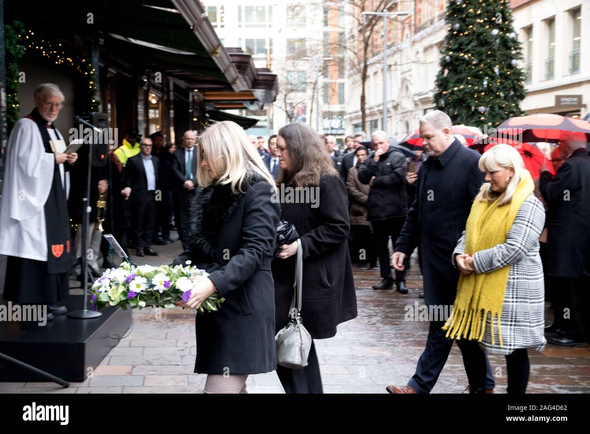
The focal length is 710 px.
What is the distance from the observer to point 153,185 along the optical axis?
12.3 metres

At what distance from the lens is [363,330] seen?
24.2 feet

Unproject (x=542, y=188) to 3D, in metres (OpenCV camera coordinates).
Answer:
(2.43, -0.28, 6.98)

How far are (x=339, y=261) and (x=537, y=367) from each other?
8.17ft

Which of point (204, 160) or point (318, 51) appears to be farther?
point (318, 51)

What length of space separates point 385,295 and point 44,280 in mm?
4587

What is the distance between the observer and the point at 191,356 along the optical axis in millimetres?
6258

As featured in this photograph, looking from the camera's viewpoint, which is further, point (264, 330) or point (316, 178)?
point (316, 178)

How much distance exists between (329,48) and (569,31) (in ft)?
44.7

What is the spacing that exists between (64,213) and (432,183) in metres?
3.29

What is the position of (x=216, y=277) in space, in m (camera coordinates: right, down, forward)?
(-0.37, 0.29, 3.40)

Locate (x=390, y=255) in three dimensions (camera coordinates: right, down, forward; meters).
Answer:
(1.77, 0.71, 13.18)

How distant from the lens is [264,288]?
3.68 m

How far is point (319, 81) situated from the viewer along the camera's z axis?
65.8 m

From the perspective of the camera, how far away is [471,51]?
1647 cm

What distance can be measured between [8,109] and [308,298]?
4270 millimetres

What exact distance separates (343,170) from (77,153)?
19.6 feet

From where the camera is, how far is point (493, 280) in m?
4.50

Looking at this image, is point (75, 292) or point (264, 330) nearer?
point (264, 330)

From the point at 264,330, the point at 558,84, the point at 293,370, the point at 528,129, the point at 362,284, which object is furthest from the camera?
the point at 558,84

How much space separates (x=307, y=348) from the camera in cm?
409

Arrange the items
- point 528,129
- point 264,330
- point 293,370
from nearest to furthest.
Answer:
1. point 264,330
2. point 293,370
3. point 528,129
